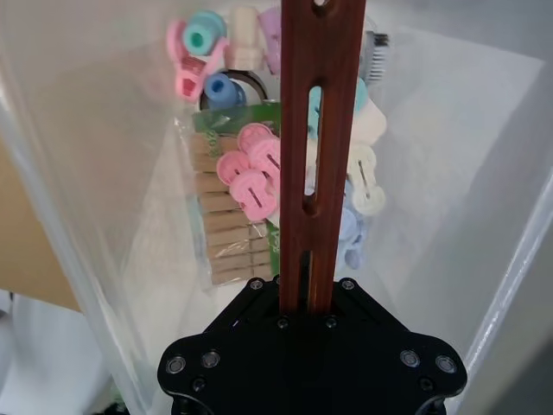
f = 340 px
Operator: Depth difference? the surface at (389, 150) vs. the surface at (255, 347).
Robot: 24.2 centimetres
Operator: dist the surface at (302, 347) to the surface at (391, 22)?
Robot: 28.8 centimetres
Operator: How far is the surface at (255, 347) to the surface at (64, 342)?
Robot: 72.5 centimetres
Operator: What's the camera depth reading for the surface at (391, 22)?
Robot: 29.0 centimetres
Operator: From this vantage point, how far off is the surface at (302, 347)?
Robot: 11.2 centimetres
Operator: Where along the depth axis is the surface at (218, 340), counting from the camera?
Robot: 11.6 centimetres
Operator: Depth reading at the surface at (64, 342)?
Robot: 66.7 centimetres
